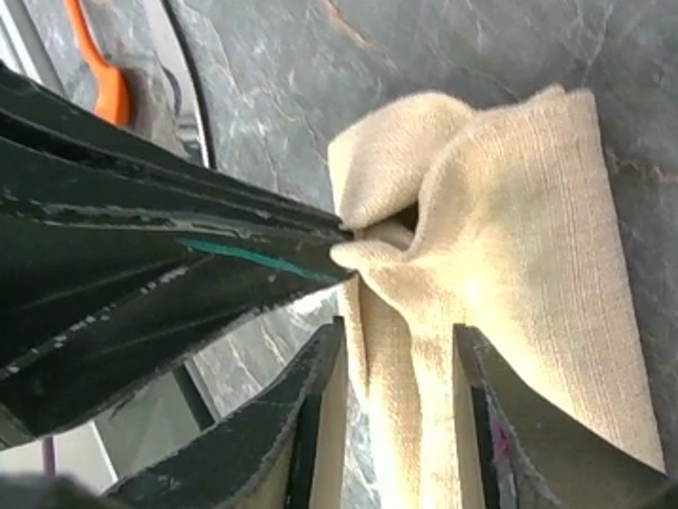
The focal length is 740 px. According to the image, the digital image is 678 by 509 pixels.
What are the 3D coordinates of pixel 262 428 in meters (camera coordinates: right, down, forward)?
(-0.009, 0.022, 0.095)

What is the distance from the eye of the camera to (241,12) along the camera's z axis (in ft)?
0.863

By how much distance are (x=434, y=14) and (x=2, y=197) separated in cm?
11.7

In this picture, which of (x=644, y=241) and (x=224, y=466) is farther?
(x=644, y=241)

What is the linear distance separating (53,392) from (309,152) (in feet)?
0.382

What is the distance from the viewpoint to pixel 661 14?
144 mm

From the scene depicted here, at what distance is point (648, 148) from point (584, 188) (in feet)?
0.057

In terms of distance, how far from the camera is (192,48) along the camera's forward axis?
295 mm

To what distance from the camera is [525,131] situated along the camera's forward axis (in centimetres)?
14.7

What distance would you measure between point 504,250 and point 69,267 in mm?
88

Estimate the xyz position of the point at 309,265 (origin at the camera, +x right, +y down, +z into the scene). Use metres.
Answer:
(-0.006, 0.003, 0.169)

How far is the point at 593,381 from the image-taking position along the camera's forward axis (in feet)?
0.499

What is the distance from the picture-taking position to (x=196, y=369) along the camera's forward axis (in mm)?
348

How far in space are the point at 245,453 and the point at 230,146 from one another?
0.211 meters

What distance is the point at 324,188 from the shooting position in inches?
9.58

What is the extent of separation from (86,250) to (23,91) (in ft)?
0.105

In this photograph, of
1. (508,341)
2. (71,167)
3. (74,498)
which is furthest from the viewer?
(508,341)

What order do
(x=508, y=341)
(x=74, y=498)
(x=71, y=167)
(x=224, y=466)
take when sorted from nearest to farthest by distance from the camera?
(x=74, y=498) < (x=224, y=466) < (x=71, y=167) < (x=508, y=341)

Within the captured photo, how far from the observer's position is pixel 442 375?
18.4 centimetres

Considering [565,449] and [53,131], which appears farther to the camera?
[53,131]

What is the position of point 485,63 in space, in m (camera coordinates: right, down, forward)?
(0.037, -0.048, 0.182)

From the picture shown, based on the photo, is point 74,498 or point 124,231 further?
point 124,231

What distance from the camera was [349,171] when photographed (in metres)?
0.182
